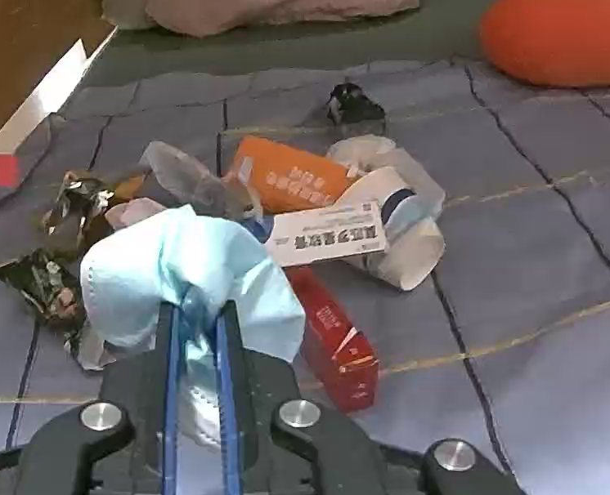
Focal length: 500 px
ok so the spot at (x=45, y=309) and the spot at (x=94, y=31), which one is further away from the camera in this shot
The spot at (x=94, y=31).

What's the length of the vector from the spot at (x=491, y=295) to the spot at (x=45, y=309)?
13.7 inches.

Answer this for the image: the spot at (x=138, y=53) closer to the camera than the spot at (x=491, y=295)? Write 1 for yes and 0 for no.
0

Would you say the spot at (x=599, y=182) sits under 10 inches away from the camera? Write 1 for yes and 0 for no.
0

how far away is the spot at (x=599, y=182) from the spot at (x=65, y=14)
33.6 inches.

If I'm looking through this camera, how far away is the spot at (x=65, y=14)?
29.4 inches.

